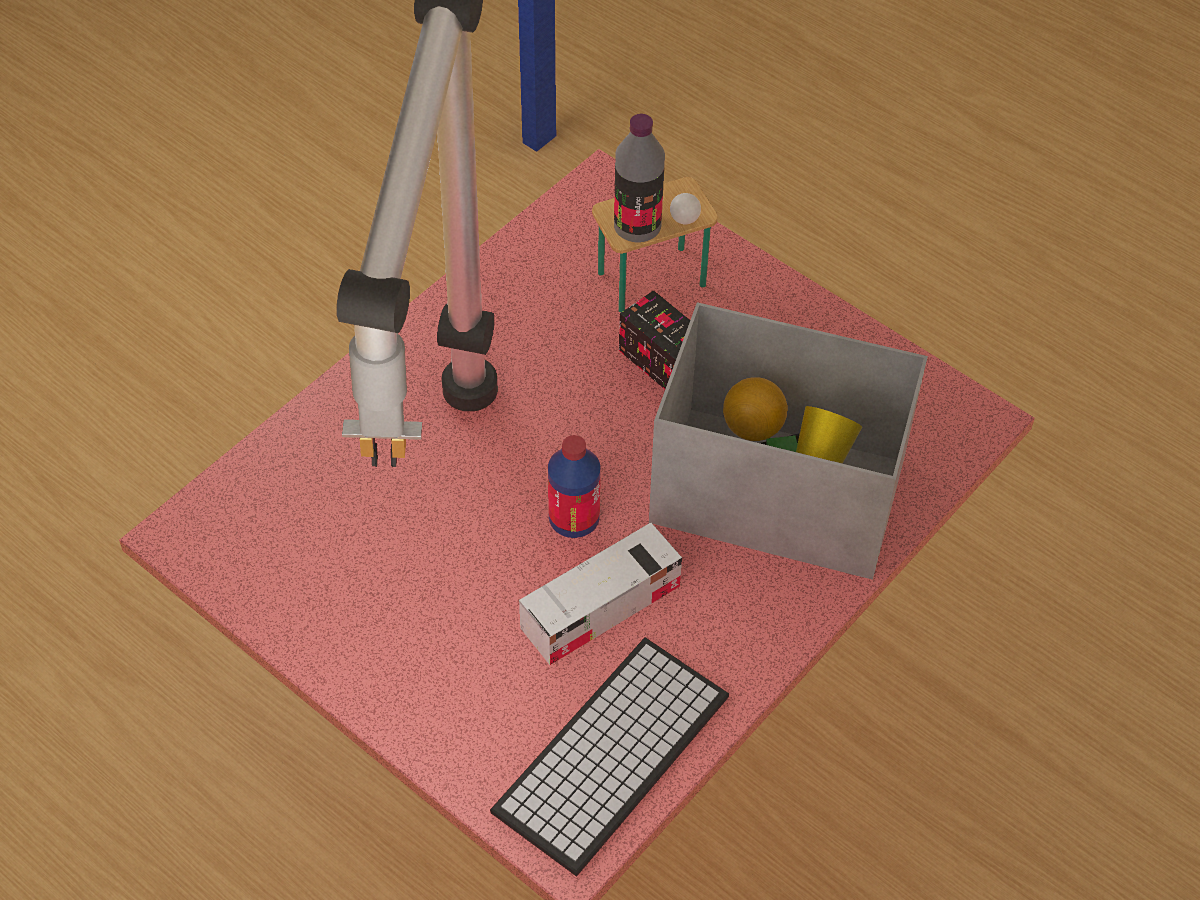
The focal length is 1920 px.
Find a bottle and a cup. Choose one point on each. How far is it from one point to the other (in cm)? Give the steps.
Bottle: at (574, 489), depth ≈ 241.5 cm
Cup: at (826, 435), depth ≈ 240.2 cm
Gap across the image ≈ 32.3 cm
Depth gap = 241.5 − 240.2 = 1.3 cm
Distance = √(gap across the image² + depth gap²) = √(32.3² + 1.3²) = 32.3 cm
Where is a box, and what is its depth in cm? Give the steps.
Pixel: (600, 593)
Opposite edges: (528, 636), (673, 548)
Size in pixels = √((673 − 528)² + (636 − 548)²) = 170 px
True size ≈ 21.3 cm
Distance from the camera = focal length × true size ÷ size in pixels = 1920 × 21.3 ÷ 170 = 240.6 cm
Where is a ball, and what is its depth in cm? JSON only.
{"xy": [685, 208], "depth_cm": 261.7}
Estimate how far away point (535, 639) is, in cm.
238.6
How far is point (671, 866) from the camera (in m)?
3.03
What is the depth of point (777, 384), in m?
2.53
